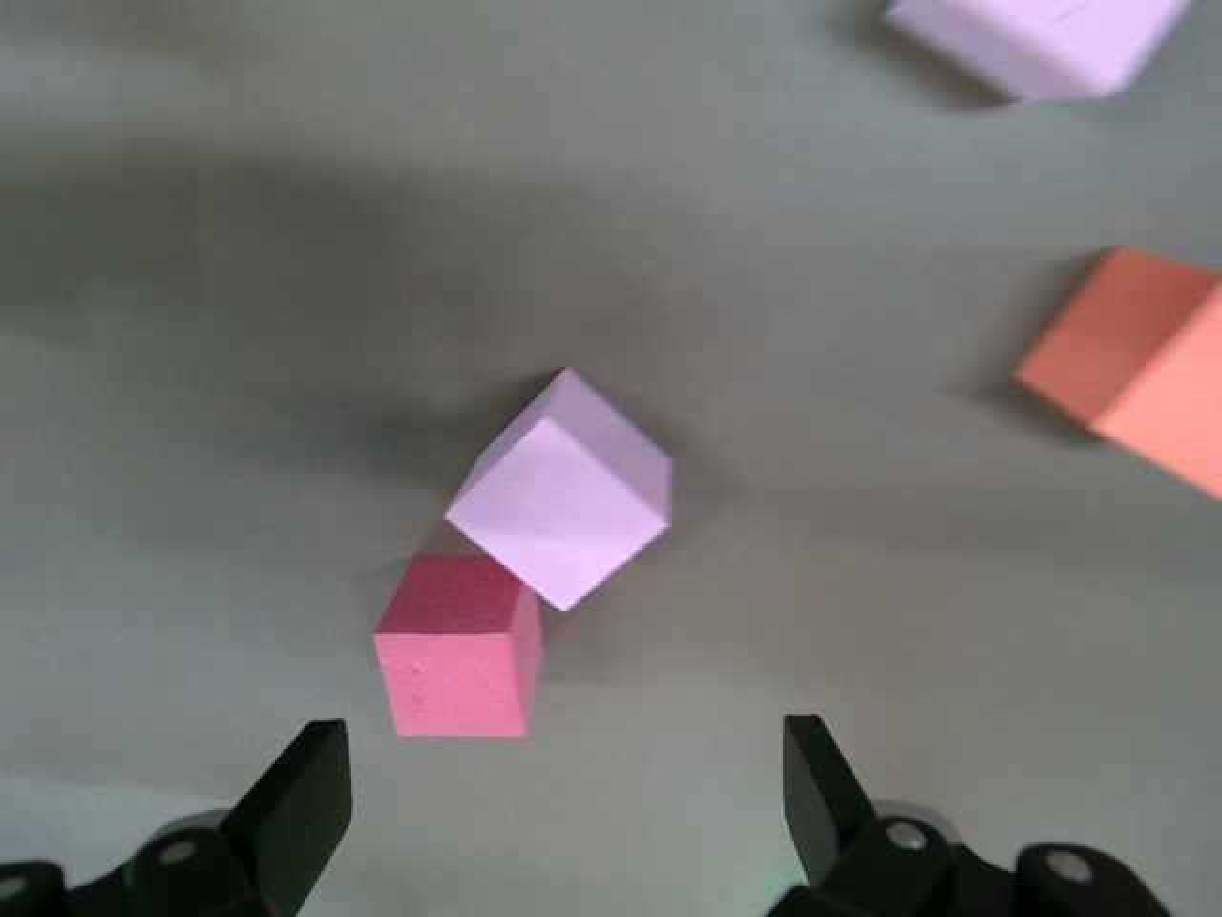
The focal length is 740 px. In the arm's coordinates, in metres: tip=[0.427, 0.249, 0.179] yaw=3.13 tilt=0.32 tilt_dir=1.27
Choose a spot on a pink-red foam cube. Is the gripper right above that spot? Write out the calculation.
Pink-red foam cube: pixel (1127, 362)
Going straight down, the gripper lands at: (614, 487)
Error right in the image ≈ 0.173 m
Error up in the image ≈ 0.049 m
Image right, in the arm's axes = (cos(yaw), sin(yaw)) = (cos(3.13), sin(3.13)) = (-1.000, 0.012)
Image up, in the arm's axes = (-sin(yaw), cos(yaw)) = (-0.012, -1.000)
Move = error right × image right + error up × image up = 0.173 × (-1.000, 0.012) + 0.049 × (-0.012, -1.000) = (-0.174, -0.047) m
Goal = tip + move = (0.427, 0.249) + (-0.174, -0.047) = (0.253, 0.202) m
Length of the move = √((-0.174)² + (-0.047)²) = 0.180 m
Lined up (within 0.02 m)? 0.180 ≥ 0.02, so no
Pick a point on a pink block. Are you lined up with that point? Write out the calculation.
Pink block: pixel (566, 495)
Going straight down, the gripper lands at: (614, 487)
Error right in the image ≈ -0.018 m
Error up in the image ≈ -0.004 m
Image right, in the arm's axes = (cos(yaw), sin(yaw)) = (cos(3.13), sin(3.13)) = (-1.000, 0.012)
Image up, in the arm's axes = (-sin(yaw), cos(yaw)) = (-0.012, -1.000)
Move = error right × image right + error up × image up = -0.018 × (-1.000, 0.012) + (-0.004) × (-0.012, -1.000) = (0.018, 0.004) m
Goal = tip + move = (0.427, 0.249) + (0.018, 0.004) = (0.445, 0.253) m
Length of the move = √(0.018² + 0.004²) = 0.018 m
Lined up (within 0.02 m)? 0.018 < 0.02, so yes
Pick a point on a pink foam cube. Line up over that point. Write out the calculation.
Pink foam cube: pixel (1041, 48)
Going straight down, the gripper lands at: (614, 487)
Error right in the image ≈ 0.124 m
Error up in the image ≈ 0.141 m
Image right, in the arm's axes = (cos(yaw), sin(yaw)) = (cos(3.13), sin(3.13)) = (-1.000, 0.012)
Image up, in the arm's axes = (-sin(yaw), cos(yaw)) = (-0.012, -1.000)
Move = error right × image right + error up × image up = 0.124 × (-1.000, 0.012) + 0.141 × (-0.012, -1.000) = (-0.126, -0.140) m
Goal = tip + move = (0.427, 0.249) + (-0.126, -0.140) = (0.301, 0.109) m
Length of the move = √((-0.126)² + (-0.140)²) = 0.188 m
Lined up before the move (within 0.02 m)? 0.188 ≥ 0.02, so no
